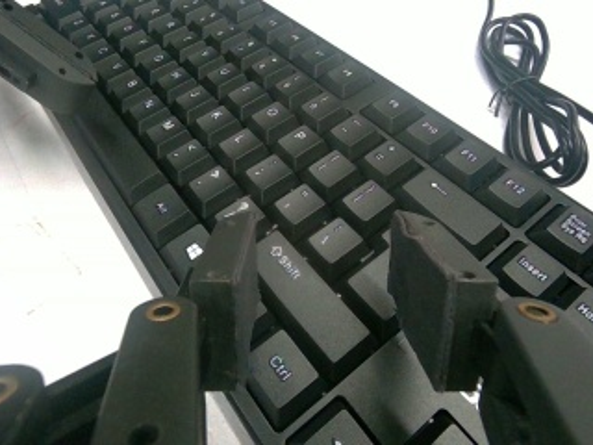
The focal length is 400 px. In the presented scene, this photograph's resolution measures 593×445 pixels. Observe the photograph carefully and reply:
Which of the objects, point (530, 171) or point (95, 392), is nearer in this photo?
point (95, 392)

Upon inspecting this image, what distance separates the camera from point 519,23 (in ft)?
0.718

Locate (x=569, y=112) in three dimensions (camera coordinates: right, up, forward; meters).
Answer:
(0.105, 0.042, 0.155)

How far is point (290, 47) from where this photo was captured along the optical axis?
19.2 cm

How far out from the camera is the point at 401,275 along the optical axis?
92 mm

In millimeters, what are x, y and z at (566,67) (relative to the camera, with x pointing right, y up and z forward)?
(140, 81, 211)

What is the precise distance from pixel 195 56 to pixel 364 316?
0.484 ft

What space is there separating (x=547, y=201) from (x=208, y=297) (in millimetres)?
122

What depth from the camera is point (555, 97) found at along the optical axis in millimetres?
169

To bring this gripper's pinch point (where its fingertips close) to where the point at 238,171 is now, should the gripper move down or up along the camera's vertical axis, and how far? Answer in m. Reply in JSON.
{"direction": "up", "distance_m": 0.026}

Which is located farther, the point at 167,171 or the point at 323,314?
the point at 167,171

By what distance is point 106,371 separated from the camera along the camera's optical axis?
63mm

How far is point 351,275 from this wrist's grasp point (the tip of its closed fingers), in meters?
0.019

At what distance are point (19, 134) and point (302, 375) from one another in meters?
0.191

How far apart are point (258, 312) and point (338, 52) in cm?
13.1

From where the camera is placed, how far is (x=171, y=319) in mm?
65

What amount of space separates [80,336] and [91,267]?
2.8cm

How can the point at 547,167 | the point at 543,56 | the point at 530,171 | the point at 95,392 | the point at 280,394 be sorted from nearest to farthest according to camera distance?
the point at 95,392 → the point at 280,394 → the point at 530,171 → the point at 547,167 → the point at 543,56

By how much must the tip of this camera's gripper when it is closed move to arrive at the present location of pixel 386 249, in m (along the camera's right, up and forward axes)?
(0.022, -0.002, 0.015)

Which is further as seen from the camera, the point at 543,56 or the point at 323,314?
the point at 543,56

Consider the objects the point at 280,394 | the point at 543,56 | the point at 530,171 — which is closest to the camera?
the point at 280,394

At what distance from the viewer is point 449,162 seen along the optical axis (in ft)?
0.479

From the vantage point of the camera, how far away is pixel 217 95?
0.596 ft

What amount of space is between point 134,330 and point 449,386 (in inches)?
2.23

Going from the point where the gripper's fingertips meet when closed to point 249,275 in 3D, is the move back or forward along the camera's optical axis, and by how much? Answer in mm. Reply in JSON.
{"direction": "back", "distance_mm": 29}

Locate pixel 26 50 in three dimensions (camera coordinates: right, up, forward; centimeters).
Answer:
(-10.5, 6.7, 15.3)

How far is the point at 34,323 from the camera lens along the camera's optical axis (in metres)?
0.142
